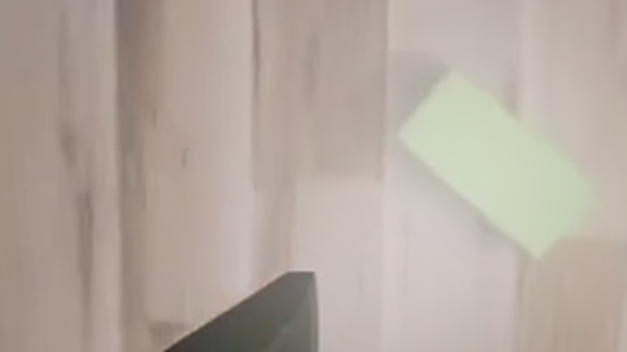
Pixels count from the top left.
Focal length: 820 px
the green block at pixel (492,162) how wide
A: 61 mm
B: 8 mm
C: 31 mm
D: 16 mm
C
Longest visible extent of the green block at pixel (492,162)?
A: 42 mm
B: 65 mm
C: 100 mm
B
